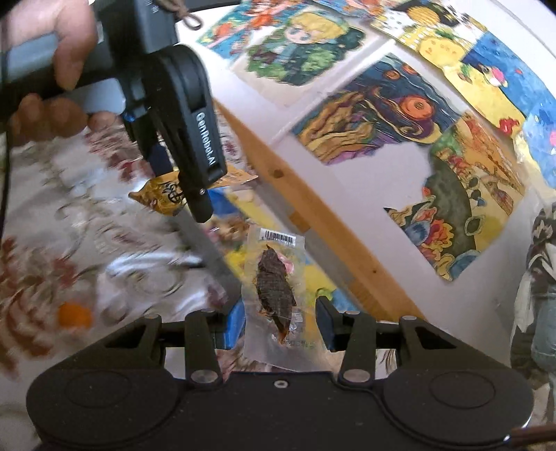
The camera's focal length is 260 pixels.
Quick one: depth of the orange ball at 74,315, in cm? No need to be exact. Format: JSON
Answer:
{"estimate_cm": 16}
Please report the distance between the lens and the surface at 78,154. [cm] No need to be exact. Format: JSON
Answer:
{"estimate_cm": 26}
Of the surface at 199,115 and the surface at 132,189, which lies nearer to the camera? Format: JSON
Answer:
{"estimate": "surface at 199,115"}
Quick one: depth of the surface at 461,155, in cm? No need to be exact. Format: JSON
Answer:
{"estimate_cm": 49}
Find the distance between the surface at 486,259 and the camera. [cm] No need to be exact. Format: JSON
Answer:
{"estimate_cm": 47}
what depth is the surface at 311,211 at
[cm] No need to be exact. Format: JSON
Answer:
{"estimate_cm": 53}
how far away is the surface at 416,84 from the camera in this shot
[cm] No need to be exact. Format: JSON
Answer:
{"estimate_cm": 51}
